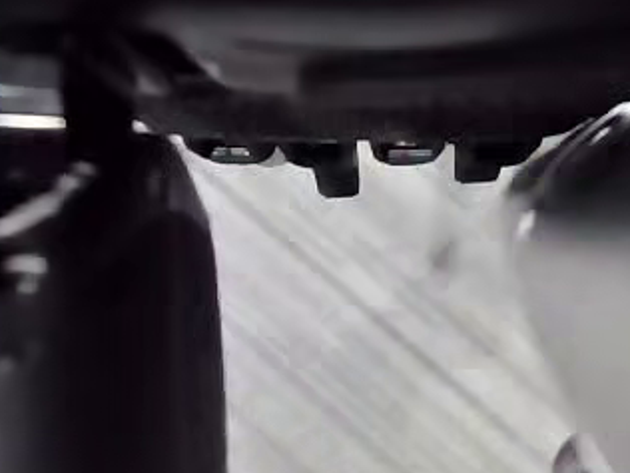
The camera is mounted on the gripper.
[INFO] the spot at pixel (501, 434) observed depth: 64.0 cm
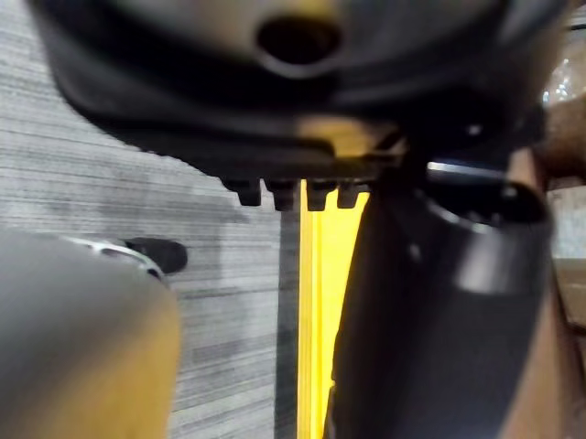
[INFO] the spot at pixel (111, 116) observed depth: 5.2 cm
